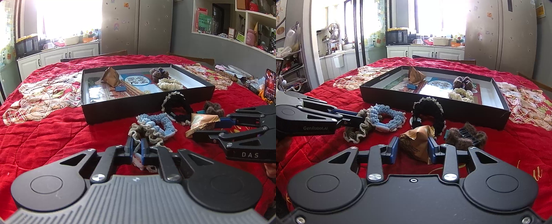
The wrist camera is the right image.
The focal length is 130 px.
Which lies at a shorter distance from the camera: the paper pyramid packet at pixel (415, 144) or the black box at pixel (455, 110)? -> the paper pyramid packet
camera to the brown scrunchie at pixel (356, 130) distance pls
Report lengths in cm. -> roughly 19.2 centimeters
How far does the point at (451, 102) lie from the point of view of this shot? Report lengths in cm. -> roughly 21.0 centimeters
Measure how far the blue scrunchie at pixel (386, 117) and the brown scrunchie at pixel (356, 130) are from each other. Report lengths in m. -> roughly 0.062 meters
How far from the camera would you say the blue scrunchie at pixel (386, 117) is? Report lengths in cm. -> roughly 23.3 centimeters
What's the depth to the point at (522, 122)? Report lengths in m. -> roughly 0.200 meters
